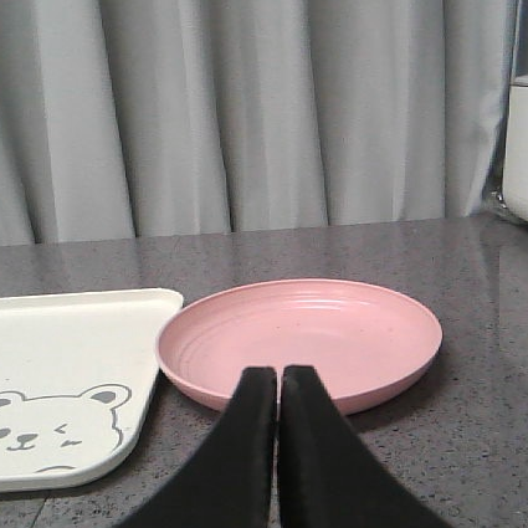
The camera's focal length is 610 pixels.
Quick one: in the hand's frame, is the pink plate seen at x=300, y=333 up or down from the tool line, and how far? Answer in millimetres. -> down: 153 mm
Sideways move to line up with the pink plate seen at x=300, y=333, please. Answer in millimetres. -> right: 20 mm
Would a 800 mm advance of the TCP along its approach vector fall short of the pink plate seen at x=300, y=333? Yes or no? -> no
